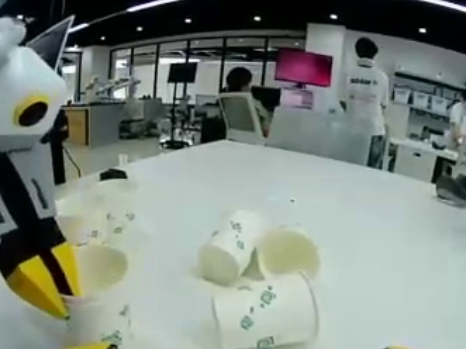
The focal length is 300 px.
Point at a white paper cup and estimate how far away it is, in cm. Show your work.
Pixel: (287, 252)
Edges: (256, 251), (318, 253)
Apparent size = √((318 − 256)² + (253 − 251)²) = 62 px
Physical size ≈ 7.4 cm
Distance from the camera = focal length × physical size / apparent size = 300 × 7.4 / 62 = 35.8 cm
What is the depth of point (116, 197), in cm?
38.1
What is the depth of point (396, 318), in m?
0.303
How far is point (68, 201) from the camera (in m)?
0.338
